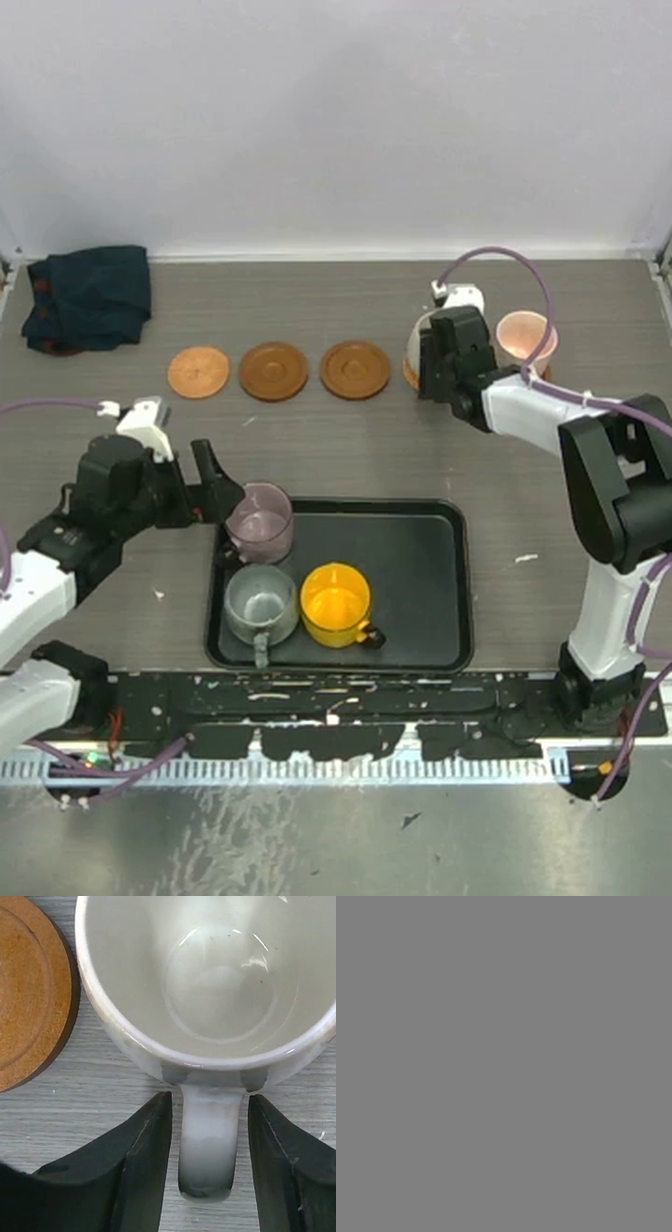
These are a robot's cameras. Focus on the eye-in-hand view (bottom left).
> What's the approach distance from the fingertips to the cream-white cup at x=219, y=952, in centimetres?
Roughly 6.1 cm.
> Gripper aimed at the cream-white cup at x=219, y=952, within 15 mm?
no
